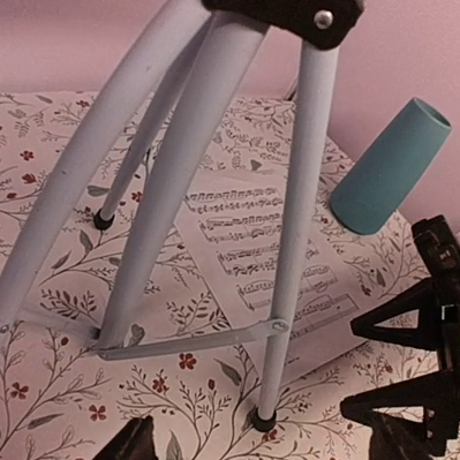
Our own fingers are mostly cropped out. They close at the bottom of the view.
Input: Tell me the sideways offset of the sheet-music page at x=227, y=221 relative to the end effector.
Output: left by 4.3 cm
Input: Tell me the sideways offset of the tripod leg at x=233, y=42 relative to the end effector.
Output: left by 1.0 cm
Input: Along the tool's pointing axis, how far past the tip is the tripod leg at x=233, y=42?
Output: ~7.7 cm
Input: how far do the fingers have to go forward to get to the sheet-music page at x=227, y=221
Output: ~37.7 cm
Input: In its own camera frame, must the tool tip rise or drop to point straight at the tripod leg at x=233, y=42?
Output: up
